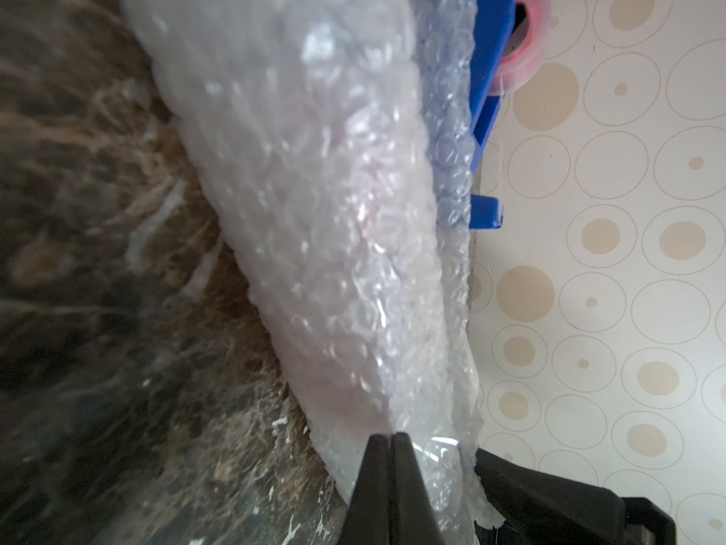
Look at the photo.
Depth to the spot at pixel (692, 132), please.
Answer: 45 cm.
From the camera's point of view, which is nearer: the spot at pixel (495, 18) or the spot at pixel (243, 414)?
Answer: The spot at pixel (243, 414).
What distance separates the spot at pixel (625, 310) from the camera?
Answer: 52 cm.
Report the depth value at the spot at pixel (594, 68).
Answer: 50 cm.
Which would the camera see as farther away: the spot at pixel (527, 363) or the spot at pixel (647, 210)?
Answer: The spot at pixel (527, 363).
